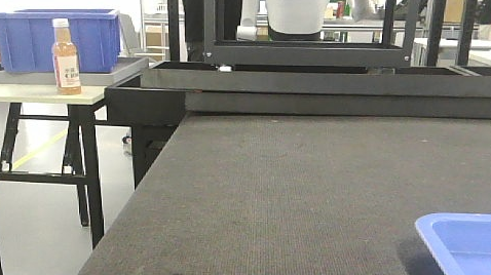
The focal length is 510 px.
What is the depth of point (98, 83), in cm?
130.7
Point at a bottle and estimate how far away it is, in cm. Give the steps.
Position in the image: (66, 56)
Edges: (62, 19), (69, 93)
Apparent size = sqrt((69 - 62)^2 + (93 - 19)^2) = 74 px
Actual size ≈ 17.9 cm
Distance = focal length * actual size / apparent size = 510 * 17.9 / 74 = 123.4 cm
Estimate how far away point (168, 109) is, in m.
1.191
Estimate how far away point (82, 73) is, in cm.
132.4
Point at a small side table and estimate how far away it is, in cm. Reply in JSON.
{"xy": [25, 94], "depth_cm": 126.0}
